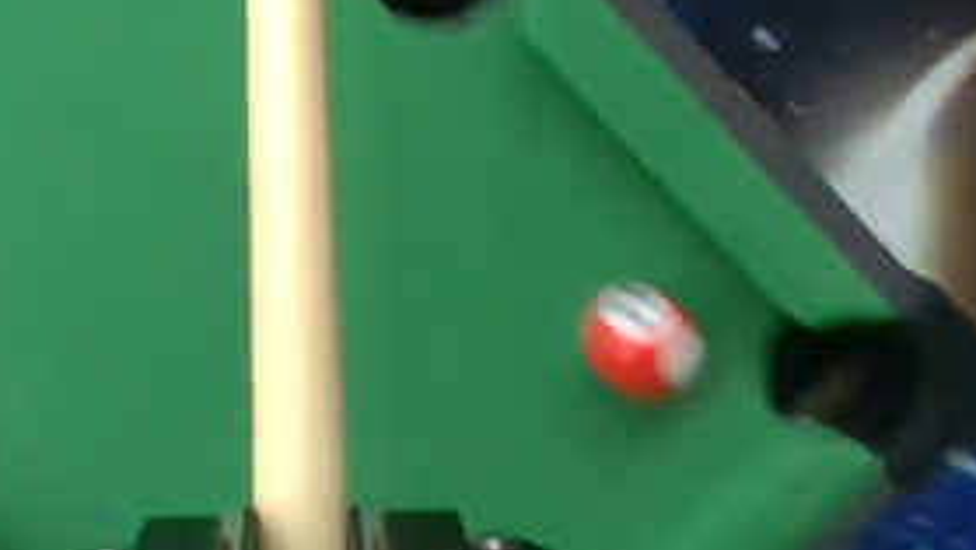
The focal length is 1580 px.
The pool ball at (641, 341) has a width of 1 inch.
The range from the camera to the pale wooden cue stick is 6 inches.
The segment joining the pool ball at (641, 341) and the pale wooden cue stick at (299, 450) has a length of 9 inches.
